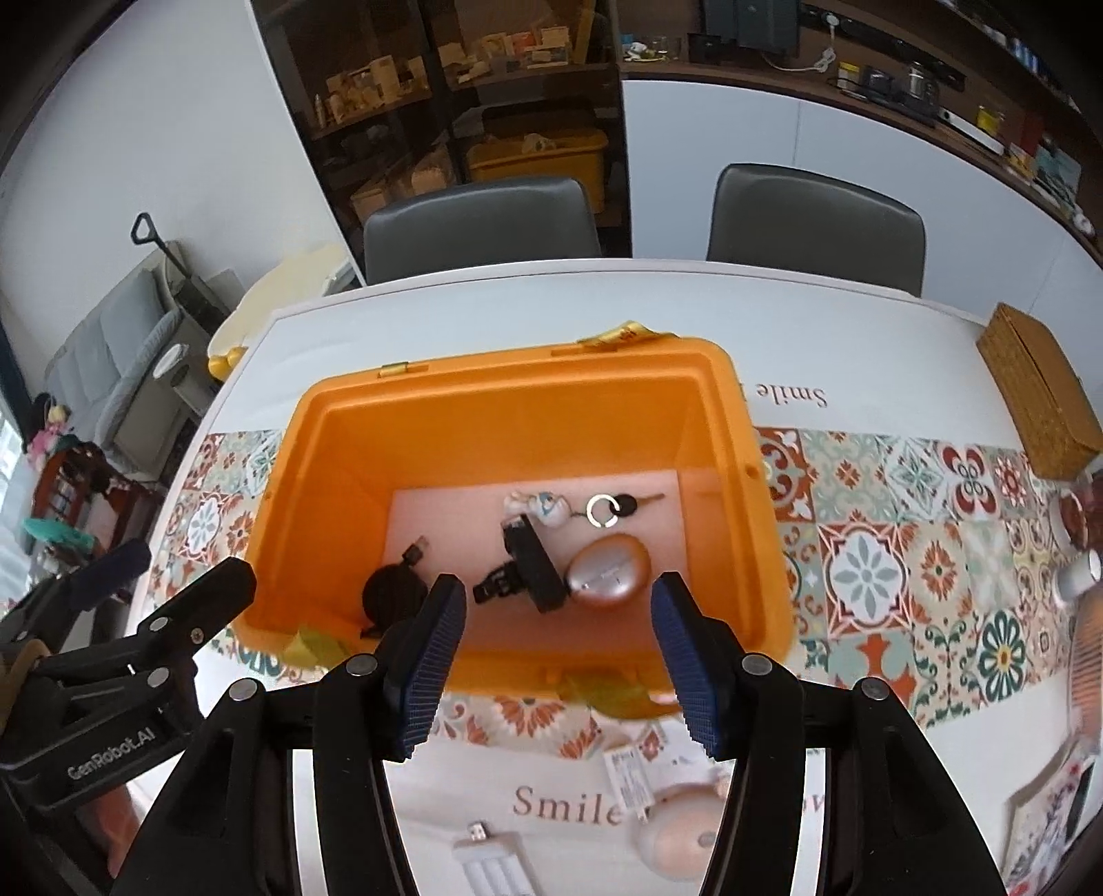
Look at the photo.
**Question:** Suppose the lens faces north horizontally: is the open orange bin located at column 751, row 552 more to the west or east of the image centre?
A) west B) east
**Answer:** B)

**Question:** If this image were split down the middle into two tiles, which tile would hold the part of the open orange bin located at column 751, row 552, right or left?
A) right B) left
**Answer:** A)

